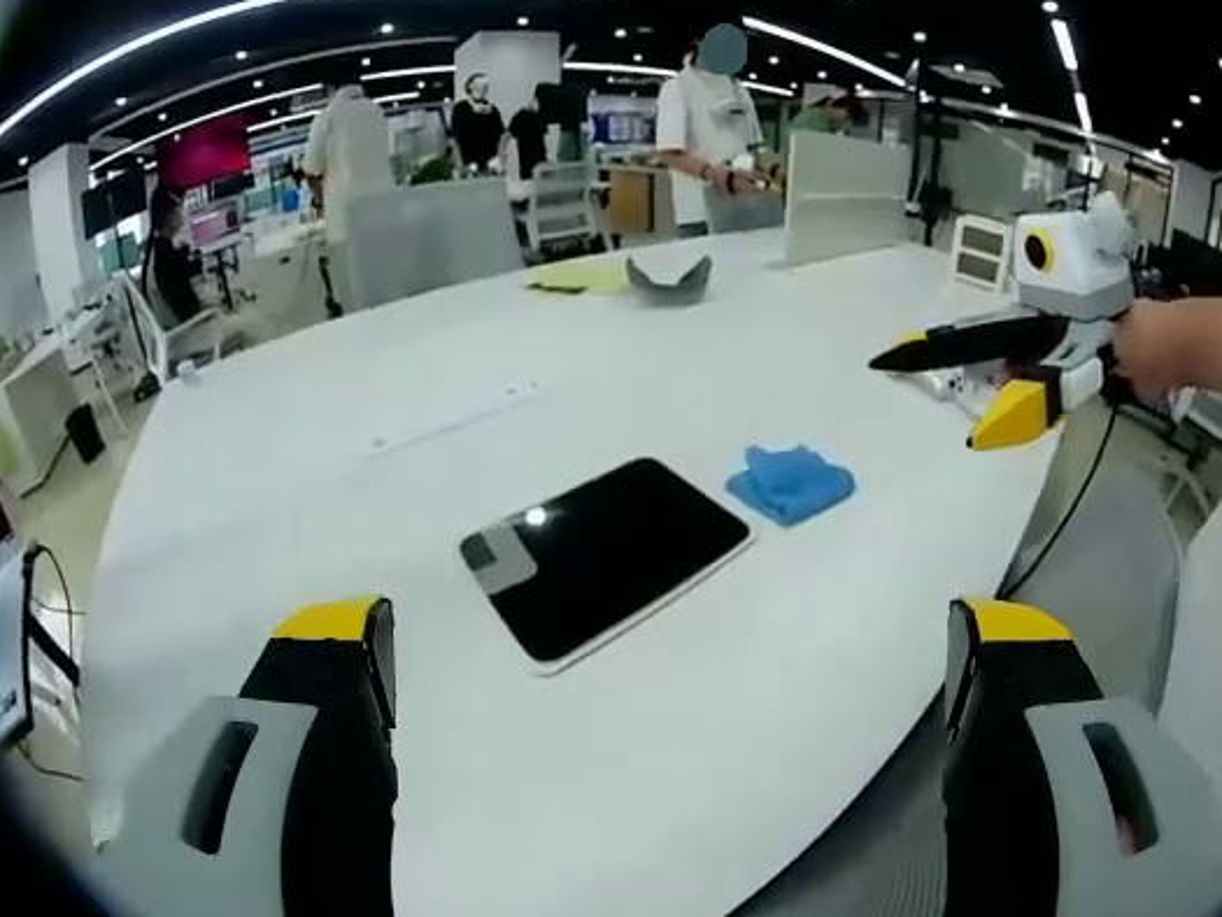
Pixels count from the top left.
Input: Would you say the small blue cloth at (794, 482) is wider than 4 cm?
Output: yes
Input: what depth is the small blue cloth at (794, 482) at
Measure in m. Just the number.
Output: 0.48
